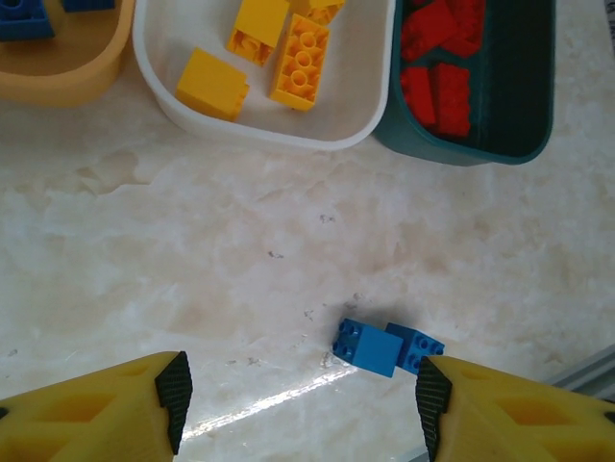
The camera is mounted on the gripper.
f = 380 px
Turn this picture through a full turn: is the white bowl seen at (169, 28) then on the right or left of it?
Answer:
left
Suppose the red lego seen at (430, 26) gets nudged to the right in the picture; would it end up more centred?
Answer:
no
If the image is covered over from the top downward, is the blue brick seen at (363, 346) hidden before the red lego seen at (430, 26)?
Answer:
no
If something struck the red lego seen at (430, 26) on its right as seen in the photo, would the red lego seen at (430, 26) move toward the edge or the middle of the frame?
Answer:
the middle
Were the blue brick seen at (363, 346) dragged directly away from the gripper, would it drift left or right in this view?
Answer:
right
